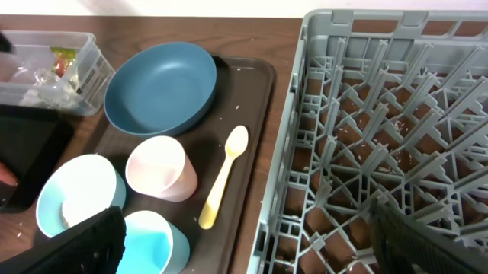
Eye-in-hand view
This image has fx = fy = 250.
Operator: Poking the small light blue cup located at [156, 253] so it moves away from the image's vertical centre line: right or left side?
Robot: right
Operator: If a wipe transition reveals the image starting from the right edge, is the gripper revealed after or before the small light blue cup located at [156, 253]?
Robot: before
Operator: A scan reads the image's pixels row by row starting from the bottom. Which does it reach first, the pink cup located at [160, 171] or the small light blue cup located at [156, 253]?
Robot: the small light blue cup
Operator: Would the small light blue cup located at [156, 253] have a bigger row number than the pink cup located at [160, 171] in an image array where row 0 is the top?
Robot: yes
